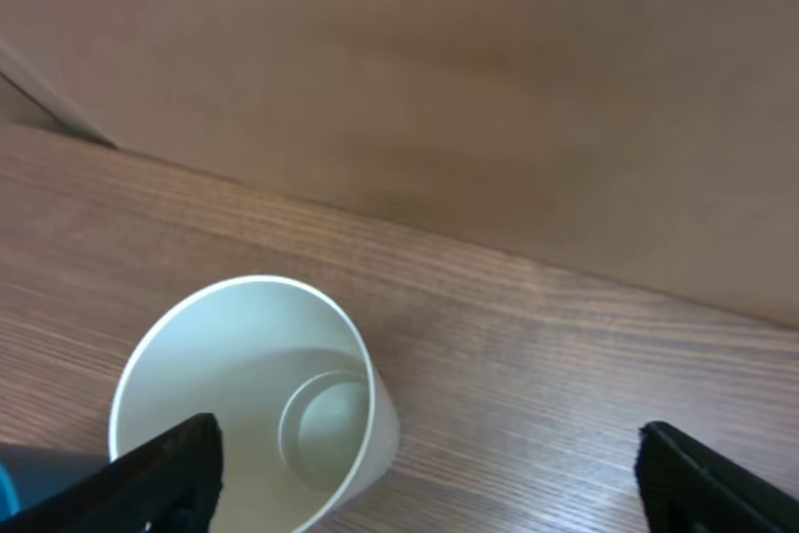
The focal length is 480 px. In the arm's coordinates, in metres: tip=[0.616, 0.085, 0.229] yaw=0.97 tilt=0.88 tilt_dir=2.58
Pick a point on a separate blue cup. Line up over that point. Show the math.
Separate blue cup: pixel (12, 475)
Going straight down, the gripper lands at: (444, 469)
Offset right in the image ≈ -0.142 m
Offset up in the image ≈ -0.009 m
Image right, in the arm's axes = (cos(yaw), sin(yaw)) = (cos(0.97), sin(0.97)) = (0.565, 0.825)
Image up, in the arm's axes = (-sin(yaw), cos(yaw)) = (-0.825, 0.565)
Move = offset right × image right + offset up × image up = -0.142 × (0.565, 0.825) + (-0.009) × (-0.825, 0.565) = (-0.073, -0.122) m
Goal = tip + move = (0.616, 0.085) + (-0.073, -0.122) = (0.543, -0.037) m
Distance to move = √((-0.073)² + (-0.122)²) = 0.142 m
Lined up to begin with (within 0.02 m)? 0.142 ≥ 0.02, so no
